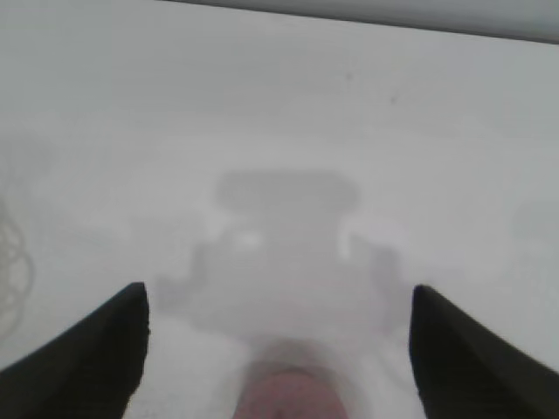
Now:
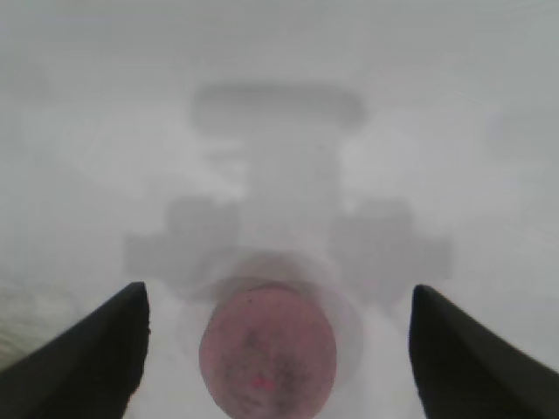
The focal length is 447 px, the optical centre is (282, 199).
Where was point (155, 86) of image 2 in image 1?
[205, 191]
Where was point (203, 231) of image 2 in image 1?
[236, 313]
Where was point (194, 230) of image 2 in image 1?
[228, 311]
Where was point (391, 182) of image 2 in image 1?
[397, 277]
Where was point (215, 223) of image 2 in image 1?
[246, 307]
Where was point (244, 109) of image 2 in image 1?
[275, 212]
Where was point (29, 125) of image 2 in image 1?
[96, 217]
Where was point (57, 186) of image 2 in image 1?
[114, 269]
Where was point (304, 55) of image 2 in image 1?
[326, 172]
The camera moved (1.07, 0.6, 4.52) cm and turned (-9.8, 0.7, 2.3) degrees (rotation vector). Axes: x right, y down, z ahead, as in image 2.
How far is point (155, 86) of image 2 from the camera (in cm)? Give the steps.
Same point in image 1: (205, 191)
Lens distortion: small
With the camera's turn undone = (205, 191) rotated by (9.8, -0.7, -2.3) degrees = (196, 117)
Parallax in x = 196 - 155 = 41 px
Pixels from centre = 196 - 282 = -86 px
Depth = (focal length * move right - pixels from centre * move ahead) / parallax = (447 * 1.07 - (-86) * 4.52) / 41 = (478.29 - (-388.72)) / 41 = 867.01 / 41 = 21.1 cm
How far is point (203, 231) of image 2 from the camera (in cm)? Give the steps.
Same point in image 1: (236, 313)
Lens distortion: small
With the camera's turn undone = (236, 313) rotated by (9.8, -0.7, -2.3) degrees = (235, 236)
Parallax in x = 235 - 203 = 32 px
Pixels from centre = 235 - 282 = -47 px
Depth = (focal length * move right - pixels from centre * move ahead) / parallax = (447 * 1.07 - (-47) * 4.52) / 32 = (478.29 - (-212.44)) / 32 = 690.73 / 32 = 21.6 cm
